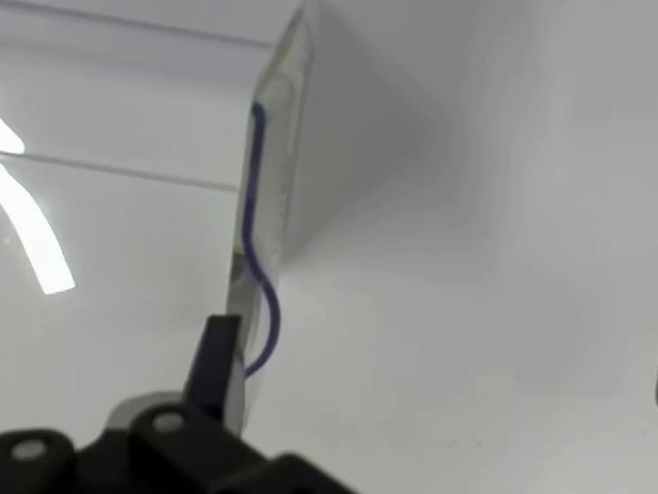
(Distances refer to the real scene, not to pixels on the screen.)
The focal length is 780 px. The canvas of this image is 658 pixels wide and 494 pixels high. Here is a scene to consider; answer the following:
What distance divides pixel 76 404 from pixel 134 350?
0.072ft

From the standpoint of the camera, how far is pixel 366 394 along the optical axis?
0.33 metres

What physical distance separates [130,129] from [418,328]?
0.640 ft

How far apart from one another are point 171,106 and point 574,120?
17.7cm

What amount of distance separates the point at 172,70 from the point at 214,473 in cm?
7.7

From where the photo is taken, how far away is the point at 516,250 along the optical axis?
29.8 centimetres

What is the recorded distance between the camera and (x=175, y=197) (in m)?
0.15

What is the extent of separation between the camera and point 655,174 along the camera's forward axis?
282mm

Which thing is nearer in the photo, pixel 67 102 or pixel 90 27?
pixel 67 102

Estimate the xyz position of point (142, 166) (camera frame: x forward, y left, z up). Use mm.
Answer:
(146, 35, 15)

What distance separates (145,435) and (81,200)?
0.06 m

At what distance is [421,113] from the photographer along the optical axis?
0.28 meters

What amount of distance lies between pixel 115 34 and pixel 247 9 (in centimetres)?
5.6

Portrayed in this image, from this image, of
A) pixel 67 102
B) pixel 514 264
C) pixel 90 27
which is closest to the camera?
pixel 67 102

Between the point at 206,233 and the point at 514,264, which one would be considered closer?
the point at 206,233

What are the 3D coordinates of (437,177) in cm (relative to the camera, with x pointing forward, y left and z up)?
(28.8, -4.0, 2.5)

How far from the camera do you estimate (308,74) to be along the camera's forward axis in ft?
0.90

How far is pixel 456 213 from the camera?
11.55 inches

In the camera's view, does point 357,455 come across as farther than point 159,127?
Yes

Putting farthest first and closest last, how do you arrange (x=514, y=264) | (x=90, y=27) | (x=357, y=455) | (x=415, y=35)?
(x=357, y=455)
(x=514, y=264)
(x=415, y=35)
(x=90, y=27)

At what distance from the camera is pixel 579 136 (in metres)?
0.28

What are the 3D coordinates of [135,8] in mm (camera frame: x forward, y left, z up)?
(183, 46, 57)

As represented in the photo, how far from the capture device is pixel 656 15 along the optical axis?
0.26 metres
